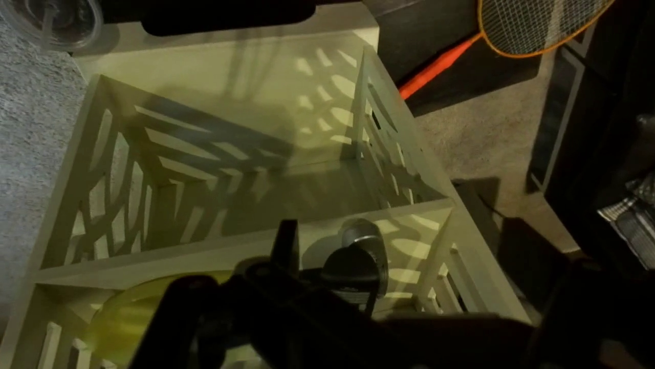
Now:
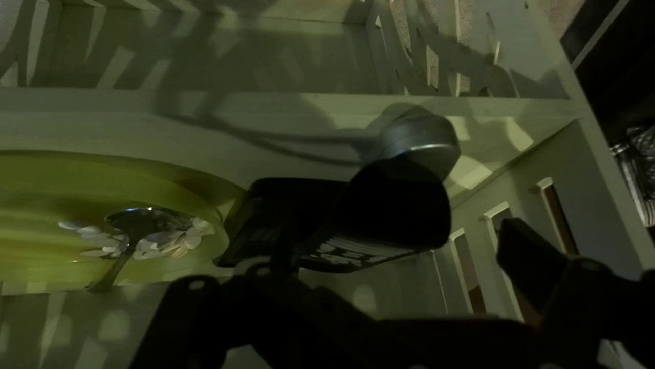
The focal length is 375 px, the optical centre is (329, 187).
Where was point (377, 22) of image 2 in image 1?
[362, 156]
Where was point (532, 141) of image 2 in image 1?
[438, 224]
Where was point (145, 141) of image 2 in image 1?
[230, 259]
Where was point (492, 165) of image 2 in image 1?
[426, 241]
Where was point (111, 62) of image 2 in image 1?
[190, 218]
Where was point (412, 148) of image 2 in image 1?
[355, 240]
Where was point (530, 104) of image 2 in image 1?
[423, 205]
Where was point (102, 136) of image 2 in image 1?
[212, 260]
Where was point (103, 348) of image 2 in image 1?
out of view
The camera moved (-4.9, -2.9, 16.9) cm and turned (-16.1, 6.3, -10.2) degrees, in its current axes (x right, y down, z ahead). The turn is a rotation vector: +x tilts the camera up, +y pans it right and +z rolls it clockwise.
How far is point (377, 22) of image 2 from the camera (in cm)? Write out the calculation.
Match in image 1: (362, 156)
Lens distortion: small
With the camera's turn undone = (362, 156) rotated by (16.1, -6.3, 10.2) degrees = (336, 48)
Shift in x = 336 − 377 = -41 px
Pixels from centre = 336 − 329 = 7 px
Depth = (focal length × move right − pixels from centre × move ahead) ÷ shift = (375 × (-4.9) − 7 × 16.9) ÷ (-41) = (-1837.5 − 118.3) ÷ (-41) = -1955.8 ÷ (-41) = 47.7 cm
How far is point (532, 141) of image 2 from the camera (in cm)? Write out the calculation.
Match in image 1: (438, 224)
Lens distortion: small
With the camera's turn undone = (438, 224) rotated by (16.1, -6.3, 10.2) degrees = (396, 134)
Shift in x = 396 − 532 = -136 px
Pixels from centre = 396 − 329 = 67 px
Depth = (focal length × move right − pixels from centre × move ahead) ÷ shift = (375 × (-4.9) − 67 × 16.9) ÷ (-136) = (-1837.5 − 1132.3) ÷ (-136) = -2969.8 ÷ (-136) = 21.8 cm
